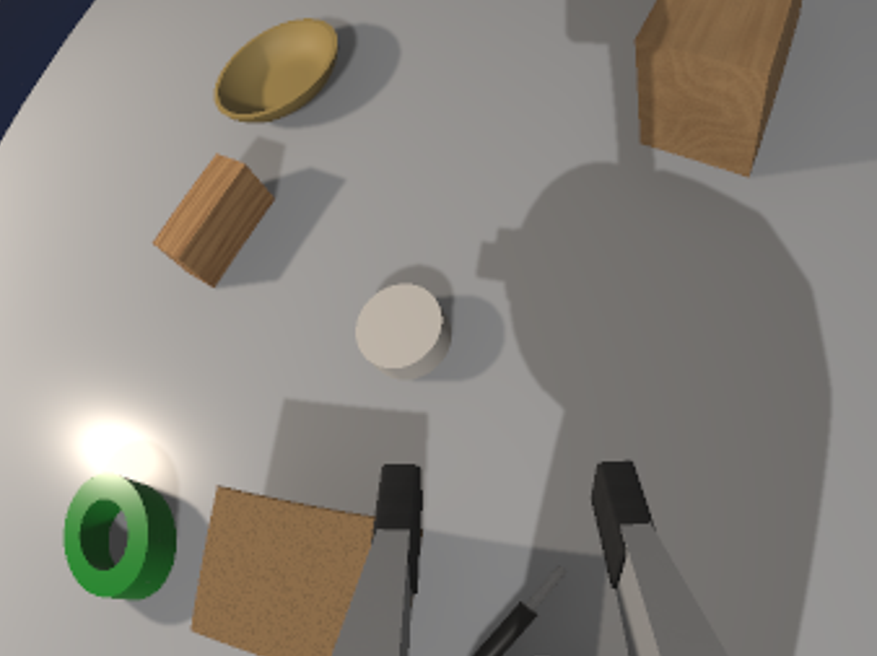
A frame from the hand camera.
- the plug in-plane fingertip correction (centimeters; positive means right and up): (+0.5, -9.1)
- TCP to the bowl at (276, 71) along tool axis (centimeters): 27.9
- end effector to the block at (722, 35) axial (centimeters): 12.9
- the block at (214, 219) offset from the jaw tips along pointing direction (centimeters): 16.7
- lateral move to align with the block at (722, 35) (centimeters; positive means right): +8.8
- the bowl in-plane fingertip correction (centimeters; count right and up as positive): (-12.2, +5.4)
